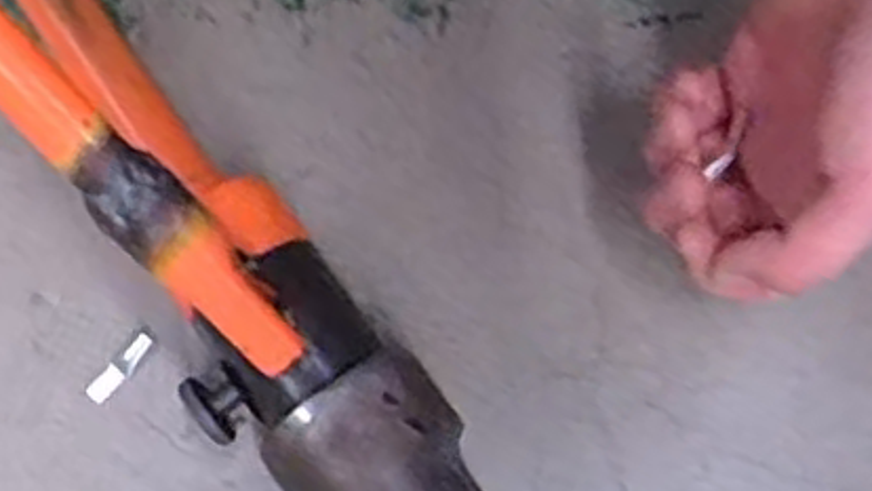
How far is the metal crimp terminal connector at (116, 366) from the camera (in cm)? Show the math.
Edges: (150, 333), (91, 402)
Real size ≈ 3.3 cm
Size in pixels = √((150 - 91)² + (402 - 333)²) = 91 px
Focal length ≈ 1250 px
Depth = focal length · real size / size in pixels = 1250 · 3.3 / 91 = 45.3 cm
